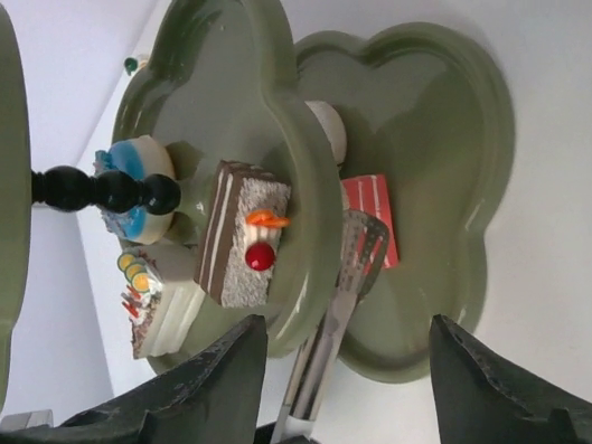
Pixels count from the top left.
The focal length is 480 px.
Query: A horizontal scan of the image sees the blue-and-white round toy sweet before the cherry seen at x=261, y=256. At which edge, left or right, does the scan finish?
Result: right
Query: Counting pixel columns from the left edge, does the blue-and-white round toy sweet sit in a lower-numbered column than the cherry seen at x=261, y=256?
Result: yes
